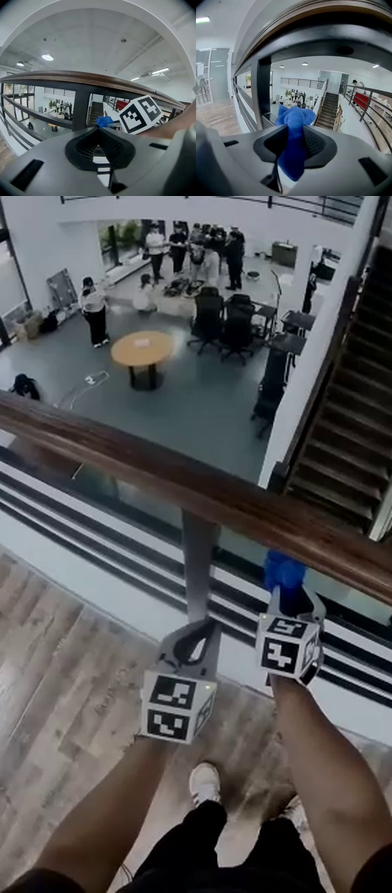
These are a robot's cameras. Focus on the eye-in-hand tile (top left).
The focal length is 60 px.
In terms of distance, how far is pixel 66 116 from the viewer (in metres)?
5.232

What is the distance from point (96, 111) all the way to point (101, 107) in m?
0.750

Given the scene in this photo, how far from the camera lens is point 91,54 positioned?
132.10 inches

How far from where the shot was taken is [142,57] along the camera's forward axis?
228.8 cm

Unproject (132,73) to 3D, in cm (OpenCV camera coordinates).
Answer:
(316.3, -221.8, 456.3)

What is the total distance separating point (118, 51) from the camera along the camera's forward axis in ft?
8.829

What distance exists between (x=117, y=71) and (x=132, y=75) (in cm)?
146.5

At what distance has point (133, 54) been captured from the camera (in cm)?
248.3

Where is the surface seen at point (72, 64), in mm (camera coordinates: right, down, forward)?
(-2323, -3174, 4626)

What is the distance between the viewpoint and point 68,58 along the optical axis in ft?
12.315

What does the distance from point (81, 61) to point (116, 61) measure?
283.7 centimetres

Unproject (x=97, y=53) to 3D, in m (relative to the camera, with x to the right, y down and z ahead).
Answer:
(0.000, -2.901, 3.210)

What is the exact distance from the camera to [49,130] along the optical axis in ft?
11.223

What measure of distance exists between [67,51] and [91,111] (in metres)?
5.035

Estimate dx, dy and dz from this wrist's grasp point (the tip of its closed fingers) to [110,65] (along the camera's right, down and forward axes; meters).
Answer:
(1.085, -2.822, 4.298)

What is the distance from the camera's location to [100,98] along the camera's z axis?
7584 millimetres

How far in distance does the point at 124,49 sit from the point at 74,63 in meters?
4.104

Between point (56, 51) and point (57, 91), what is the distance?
4.287 m

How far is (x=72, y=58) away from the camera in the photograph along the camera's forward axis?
3.827 m
